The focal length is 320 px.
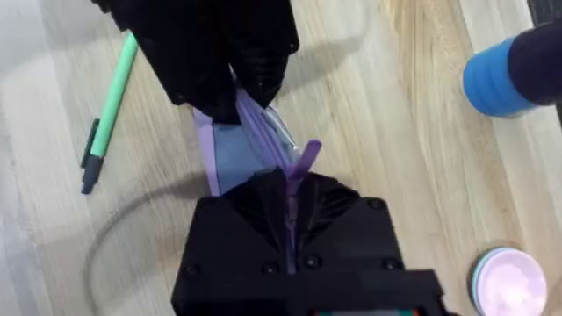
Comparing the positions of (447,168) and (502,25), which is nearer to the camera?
(447,168)

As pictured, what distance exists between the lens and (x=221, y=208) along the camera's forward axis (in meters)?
0.157

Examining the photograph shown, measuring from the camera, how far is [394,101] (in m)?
0.333

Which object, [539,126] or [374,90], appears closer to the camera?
[374,90]

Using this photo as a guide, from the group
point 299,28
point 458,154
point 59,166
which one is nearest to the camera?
point 59,166

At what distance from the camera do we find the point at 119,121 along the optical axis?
284 millimetres

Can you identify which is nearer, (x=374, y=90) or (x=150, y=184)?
(x=150, y=184)

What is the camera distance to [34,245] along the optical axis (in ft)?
0.876

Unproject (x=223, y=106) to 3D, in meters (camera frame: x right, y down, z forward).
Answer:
(-0.042, -0.032, 0.219)

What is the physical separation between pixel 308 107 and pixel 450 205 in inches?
7.13

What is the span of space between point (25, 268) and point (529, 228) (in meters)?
0.490

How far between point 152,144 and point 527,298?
0.403m

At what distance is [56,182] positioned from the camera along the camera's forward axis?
0.273m

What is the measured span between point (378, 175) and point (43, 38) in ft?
1.085

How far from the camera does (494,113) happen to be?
34.2 cm

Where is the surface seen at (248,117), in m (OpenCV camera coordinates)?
(-0.026, -0.025, 0.224)

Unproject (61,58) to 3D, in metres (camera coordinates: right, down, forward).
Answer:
(-0.195, -0.083, 0.279)

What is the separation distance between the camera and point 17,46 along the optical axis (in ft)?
0.897

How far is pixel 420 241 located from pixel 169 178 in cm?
25.4

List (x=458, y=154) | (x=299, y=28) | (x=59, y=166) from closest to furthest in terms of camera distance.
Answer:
(x=59, y=166)
(x=299, y=28)
(x=458, y=154)

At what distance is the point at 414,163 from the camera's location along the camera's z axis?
1.091ft

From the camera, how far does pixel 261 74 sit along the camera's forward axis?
213mm

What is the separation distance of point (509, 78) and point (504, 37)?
0.100 metres
